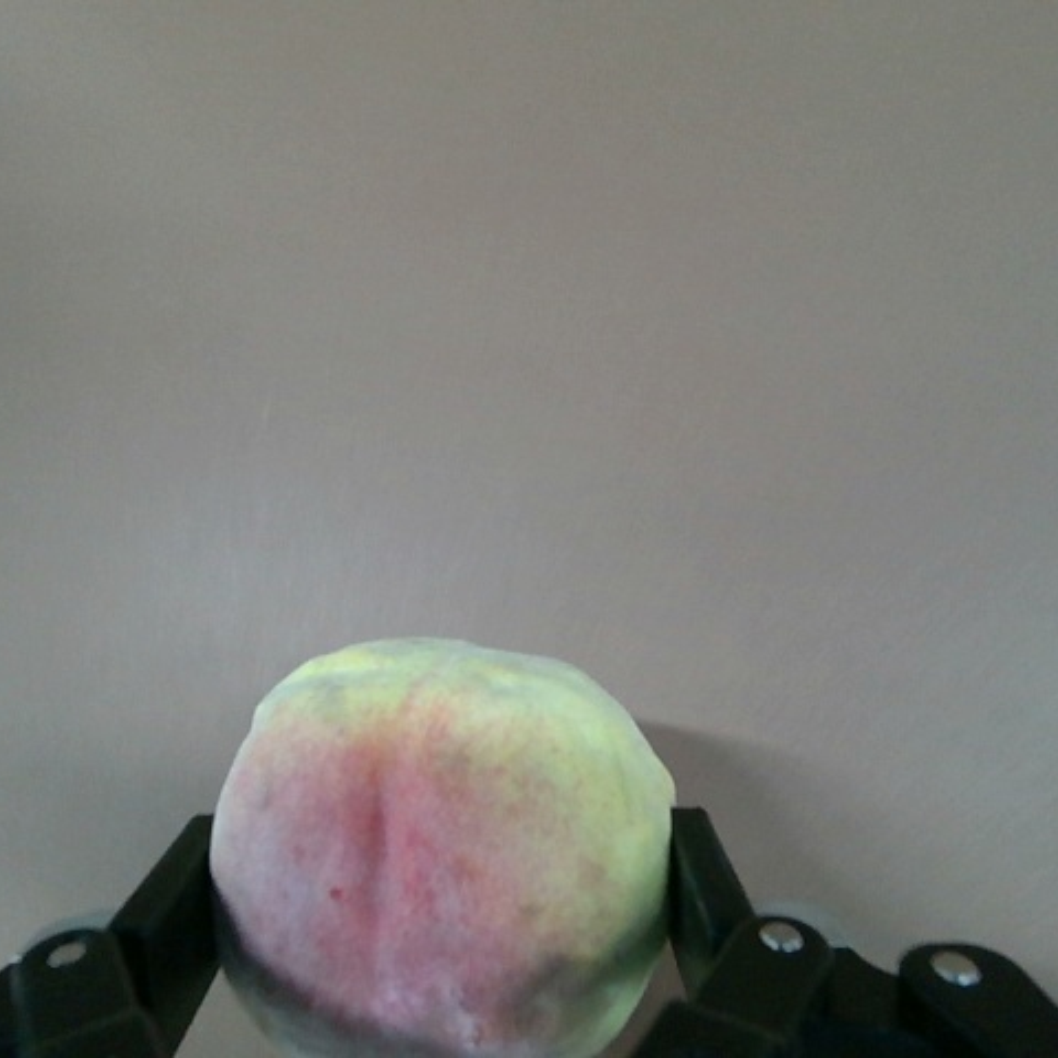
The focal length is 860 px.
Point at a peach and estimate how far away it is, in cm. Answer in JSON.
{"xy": [441, 847], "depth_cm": 11.9}
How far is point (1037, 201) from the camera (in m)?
0.218
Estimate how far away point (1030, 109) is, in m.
0.226
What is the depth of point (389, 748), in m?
0.125
